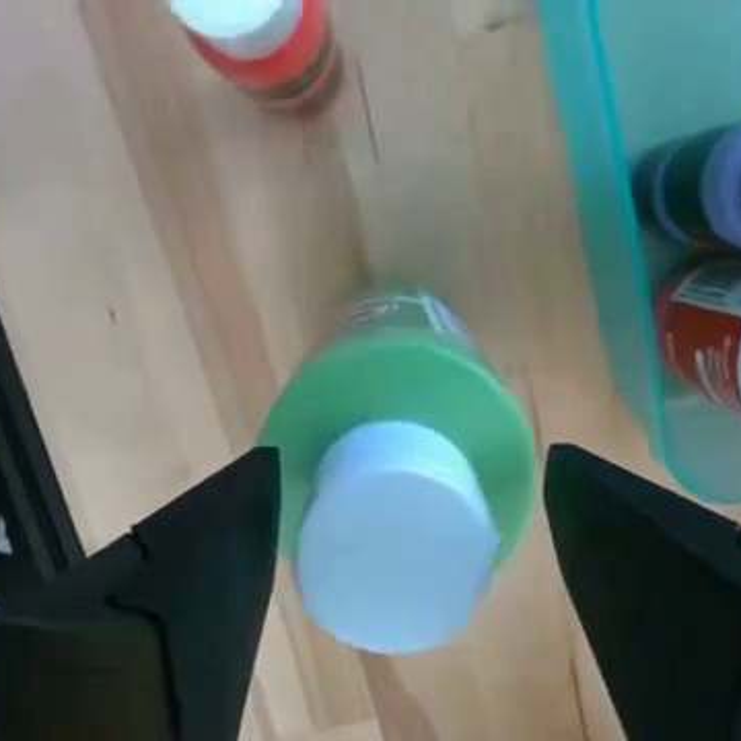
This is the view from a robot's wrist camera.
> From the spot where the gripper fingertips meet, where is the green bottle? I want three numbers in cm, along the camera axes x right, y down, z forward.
(-0.6, -0.9, -1.0)
